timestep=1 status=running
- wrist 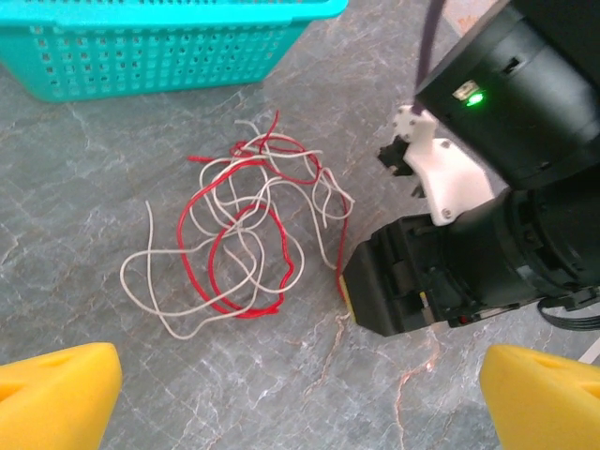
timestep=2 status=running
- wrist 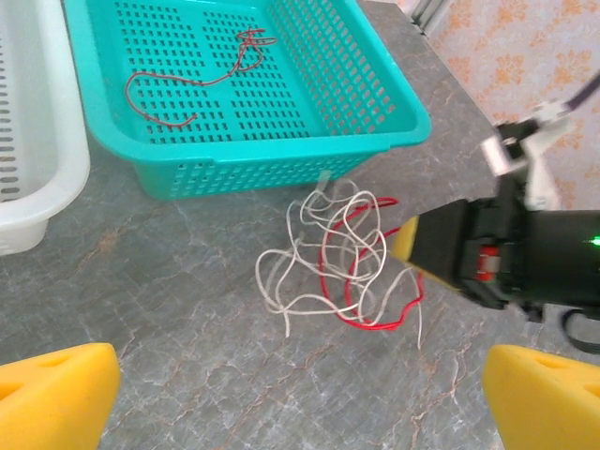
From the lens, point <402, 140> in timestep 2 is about 29.1 cm away.
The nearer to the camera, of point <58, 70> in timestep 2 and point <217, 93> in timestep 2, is point <58, 70> in timestep 2.
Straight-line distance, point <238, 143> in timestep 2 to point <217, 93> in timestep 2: 18.9 cm.
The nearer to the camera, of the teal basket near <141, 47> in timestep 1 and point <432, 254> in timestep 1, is point <432, 254> in timestep 1.
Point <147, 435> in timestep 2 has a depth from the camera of 22.7 cm.
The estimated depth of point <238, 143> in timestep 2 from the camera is 22.9 cm.
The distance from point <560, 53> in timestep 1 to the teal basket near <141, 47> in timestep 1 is 23.3 cm.
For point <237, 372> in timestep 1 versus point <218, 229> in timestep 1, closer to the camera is point <237, 372> in timestep 1.
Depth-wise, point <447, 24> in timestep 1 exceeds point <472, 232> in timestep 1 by 32.8 cm.
